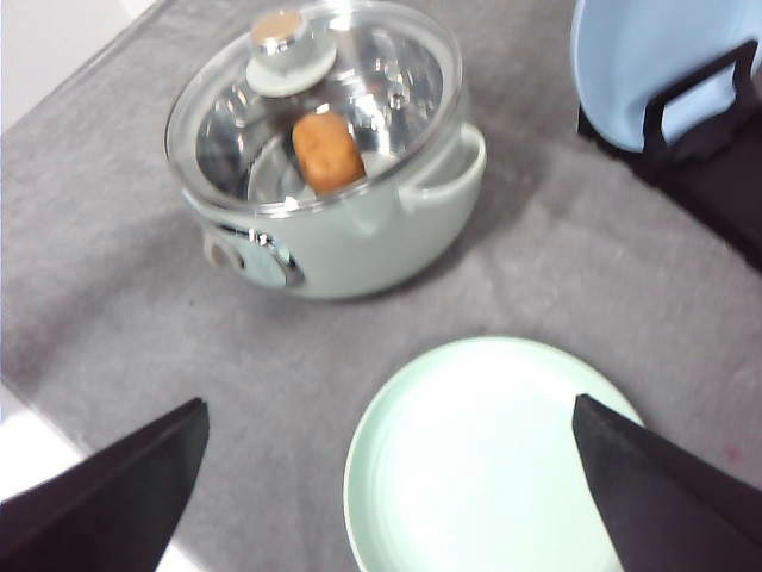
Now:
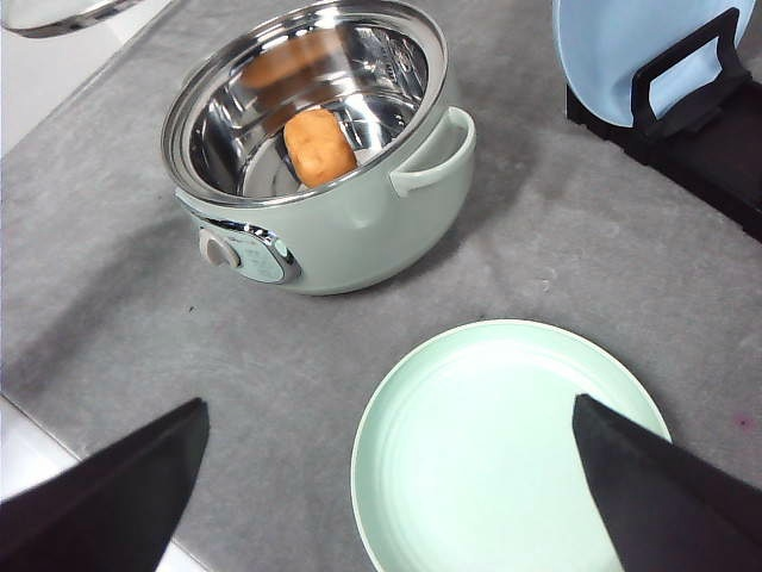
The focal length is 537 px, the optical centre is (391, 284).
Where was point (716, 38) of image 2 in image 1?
[732, 66]
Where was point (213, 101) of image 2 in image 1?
[220, 100]
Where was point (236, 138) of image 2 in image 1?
[241, 137]
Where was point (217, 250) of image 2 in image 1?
[221, 254]
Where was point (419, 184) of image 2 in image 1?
[428, 205]
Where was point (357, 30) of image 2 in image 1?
[373, 34]
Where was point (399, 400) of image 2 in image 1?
[395, 412]
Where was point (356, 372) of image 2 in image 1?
[354, 379]
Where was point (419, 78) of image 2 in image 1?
[433, 86]
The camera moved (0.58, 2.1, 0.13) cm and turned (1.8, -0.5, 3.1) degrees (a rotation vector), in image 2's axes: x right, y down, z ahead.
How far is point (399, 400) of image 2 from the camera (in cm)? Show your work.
Match in image 1: (395, 412)
Lens distortion: small
Corrected for the turn = (395, 412) rotated by (-1.8, 0.5, -3.1) degrees = (407, 429)
Shift in y = 429 - 400 = 29 px
Pixels from centre = 429 - 284 = 145 px
Depth = (focal length * move down - pixels from centre * move ahead) / shift = (537 * 2.1 - 145 * 0.13) / 29 = (1127.7 - 18.85) / 29 = 1108.85 / 29 = 38.2 cm
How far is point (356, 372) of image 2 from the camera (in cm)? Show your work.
Match in image 1: (354, 379)
Lens distortion: small
Corrected for the turn = (354, 379) rotated by (-1.8, 0.5, -3.1) degrees = (364, 398)
Shift in y = 398 - 372 = 26 px
Pixels from centre = 398 - 284 = 114 px
Depth = (focal length * move down - pixels from centre * move ahead) / shift = (537 * 2.1 - 114 * 0.13) / 26 = (1127.7 - 14.82) / 26 = 1112.88 / 26 = 42.8 cm
